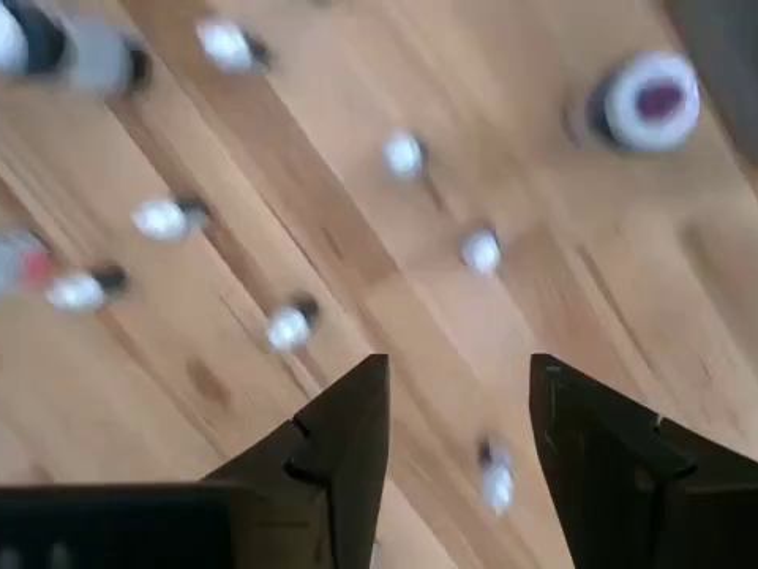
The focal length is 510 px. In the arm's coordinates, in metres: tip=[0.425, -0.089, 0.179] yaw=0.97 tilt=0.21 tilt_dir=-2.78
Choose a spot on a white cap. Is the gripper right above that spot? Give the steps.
White cap: pixel (479, 250)
Where the gripper would land: (489, 258)
Gap right in the picture ≈ -0.004 m
Gap up in the picture ≈ 0.003 m
Picture right, in the arm's axes = (cos(yaw), sin(yaw)) = (cos(0.97), sin(0.97)) = (0.565, 0.825)
Picture up, in the arm's axes = (-sin(yaw), cos(yaw)) = (-0.825, 0.565)
Move = gap right · picture right + gap up · picture up = -0.004 · (0.565, 0.825) + 0.003 · (-0.825, 0.565) = (-0.005, -0.002) m
New position = tip + move = (0.425, -0.089) + (-0.005, -0.002) = (0.420, -0.091) m
Distance to move = √((-0.005)² + (-0.002)²) = 0.005 m
Lined up (within 0.02 m)? 0.005 < 0.02, so yes
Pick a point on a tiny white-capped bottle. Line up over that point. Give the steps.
Tiny white-capped bottle: pixel (166, 218)
Where the gripper would land: (489, 258)
Gap right in the picture ≈ -0.168 m
Gap up in the picture ≈ 0.015 m
Picture right, in the arm's axes = (cos(yaw), sin(yaw)) = (cos(0.97), sin(0.97)) = (0.565, 0.825)
Picture up, in the arm's axes = (-sin(yaw), cos(yaw)) = (-0.825, 0.565)
Move = gap right · picture right + gap up · picture up = -0.168 · (0.565, 0.825) + 0.015 · (-0.825, 0.565) = (-0.107, -0.130) m
New position = tip + move = (0.425, -0.089) + (-0.107, -0.130) = (0.318, -0.219) m
Distance to move = √((-0.107)² + (-0.130)²) = 0.168 m
Already lined up (within 0.02 m)? 0.168 ≥ 0.02, so no
